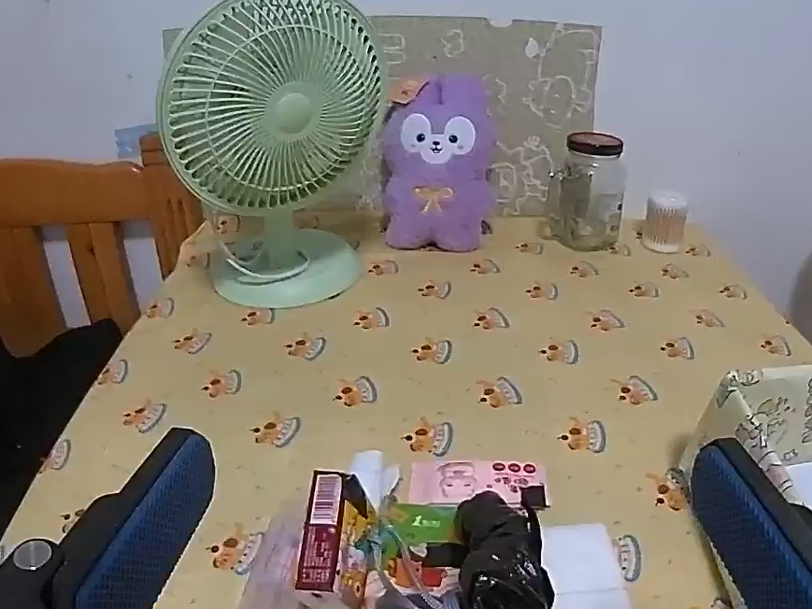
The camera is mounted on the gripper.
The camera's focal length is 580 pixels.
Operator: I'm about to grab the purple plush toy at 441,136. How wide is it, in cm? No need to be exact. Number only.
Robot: 13
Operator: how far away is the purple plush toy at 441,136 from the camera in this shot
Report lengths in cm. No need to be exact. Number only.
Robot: 68
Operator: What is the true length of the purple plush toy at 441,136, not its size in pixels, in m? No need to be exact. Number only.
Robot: 0.22
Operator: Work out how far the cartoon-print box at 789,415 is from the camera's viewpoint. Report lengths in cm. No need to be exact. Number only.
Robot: 33
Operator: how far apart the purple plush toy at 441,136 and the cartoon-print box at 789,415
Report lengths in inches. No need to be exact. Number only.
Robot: 19
